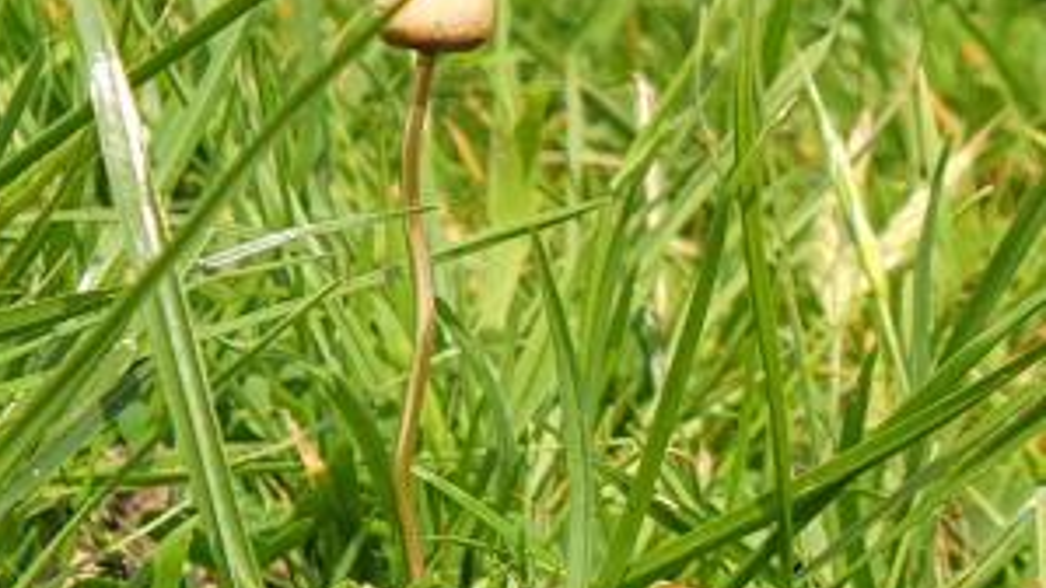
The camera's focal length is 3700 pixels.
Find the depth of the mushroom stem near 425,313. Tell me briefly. 12.8 in or so.
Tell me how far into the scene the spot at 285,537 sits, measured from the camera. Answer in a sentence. The depth is 13.5 in.
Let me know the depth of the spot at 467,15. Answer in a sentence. The spot at 467,15 sits about 13.1 in away.
